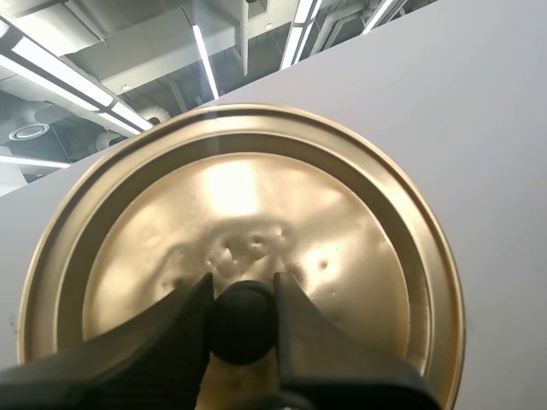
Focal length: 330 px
How far back from the lens is point (155, 30)?
1) 415.0 centimetres
2) 192.8 centimetres
Answer: 2
Give the depth of point (406, 111) relative to the camera.
1) 81.6 centimetres
2) 41.3 centimetres
3) 161.1 centimetres
Answer: 2
From the viewpoint of this shot, is point (123, 114) under 100 centimetres away?
1) Yes
2) No
Answer: 2
From where this photo was taken, how far away is point (338, 57)?
1) 10.5 centimetres
2) 41.6 centimetres
3) 20.9 centimetres
Answer: 2
